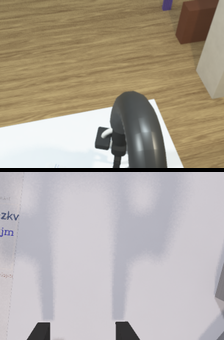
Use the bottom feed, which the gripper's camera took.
<question>For this image, determine the depth of the spot at pixel (144, 181). Roughly is fine.</question>
<answer>156 millimetres</answer>
<question>So how far is the spot at pixel (49, 272) from the spot at pixel (8, 259)? Roughly is fine.</question>
<answer>21 millimetres</answer>
<question>What's the camera's distance to the spot at pixel (84, 173)? Roughly is fine.</question>
<answer>153 millimetres</answer>
<question>i need the depth for the spot at pixel (49, 272)
Roughly is fine.</question>
<answer>155 millimetres</answer>
<question>Estimate the real-world distance between the spot at pixel (84, 173) and the spot at pixel (144, 181). Roughly is fine.</question>
<answer>30 millimetres</answer>
<question>Let me know whether the spot at pixel (8, 259) is farther from the camera than 220 millimetres.</question>
<answer>no</answer>
<question>From where this photo was taken, how far away is the spot at pixel (1, 223)? Roughly is fine.</question>
<answer>151 millimetres</answer>
<question>Compute the depth of the spot at pixel (33, 252) in camera coordinates. Roughly is fine.</question>
<answer>153 millimetres</answer>
